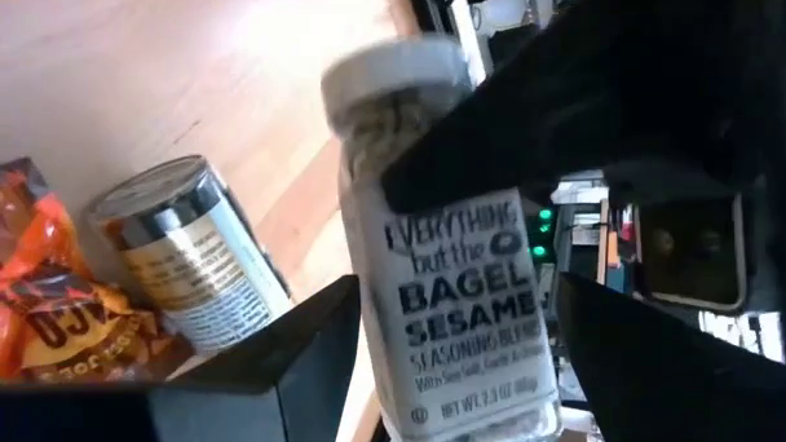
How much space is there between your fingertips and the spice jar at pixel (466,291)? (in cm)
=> 0.6 centimetres, roughly.
